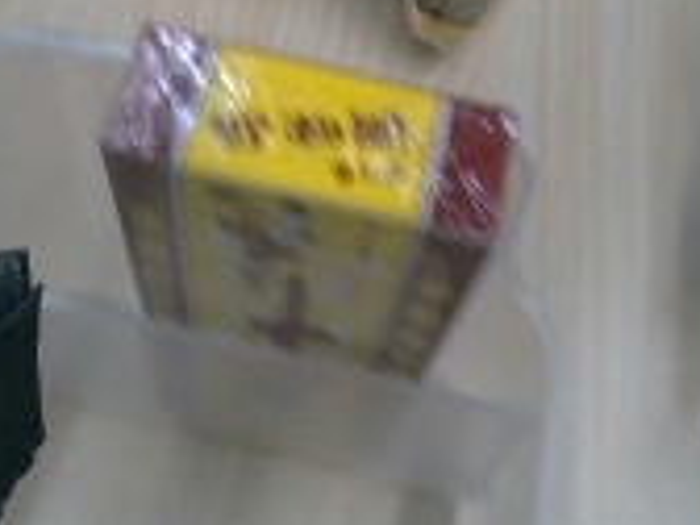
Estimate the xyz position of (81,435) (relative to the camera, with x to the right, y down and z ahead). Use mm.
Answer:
(-70, 45, 234)

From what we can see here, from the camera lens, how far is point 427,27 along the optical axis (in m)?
0.307

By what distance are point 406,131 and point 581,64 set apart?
0.204 metres

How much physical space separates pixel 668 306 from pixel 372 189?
173mm

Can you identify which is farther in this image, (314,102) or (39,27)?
(39,27)

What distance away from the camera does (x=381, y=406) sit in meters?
0.196

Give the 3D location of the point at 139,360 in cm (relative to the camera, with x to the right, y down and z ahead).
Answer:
(-4.8, 2.2, 20.3)

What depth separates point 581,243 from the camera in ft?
0.927

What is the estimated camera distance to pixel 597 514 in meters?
0.240

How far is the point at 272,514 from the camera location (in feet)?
0.754

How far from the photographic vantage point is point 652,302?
27.5 centimetres

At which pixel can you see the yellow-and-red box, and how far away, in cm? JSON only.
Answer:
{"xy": [306, 193], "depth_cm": 12.9}

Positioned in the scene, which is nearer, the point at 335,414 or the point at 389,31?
the point at 335,414

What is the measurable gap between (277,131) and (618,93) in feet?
0.699

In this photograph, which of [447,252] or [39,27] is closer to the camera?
[447,252]

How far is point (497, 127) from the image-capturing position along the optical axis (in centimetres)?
13.9

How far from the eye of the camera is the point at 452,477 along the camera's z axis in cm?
22.6

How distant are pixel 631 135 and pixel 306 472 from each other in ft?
0.526
